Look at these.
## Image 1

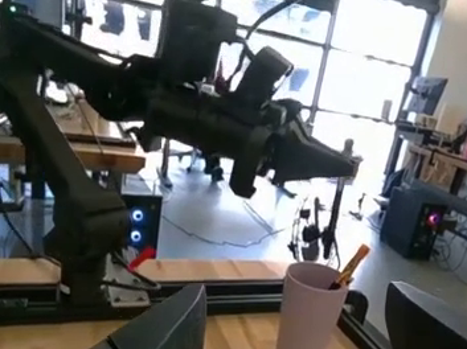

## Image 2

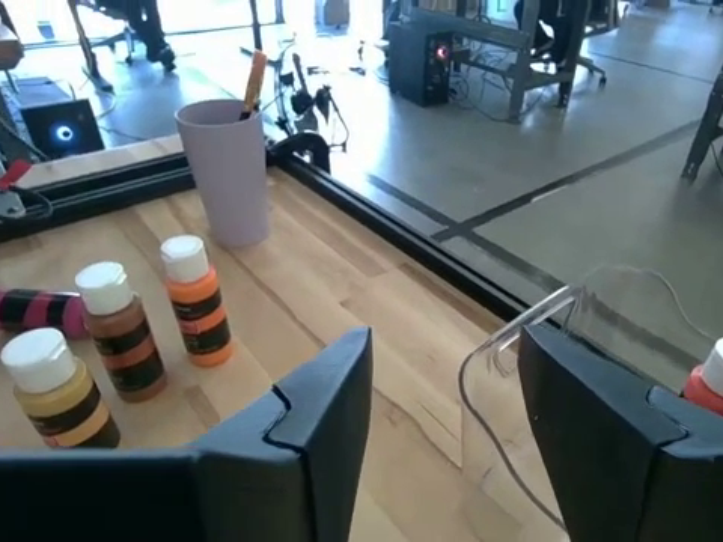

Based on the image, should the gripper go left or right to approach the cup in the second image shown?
Left
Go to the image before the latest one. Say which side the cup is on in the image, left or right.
Right
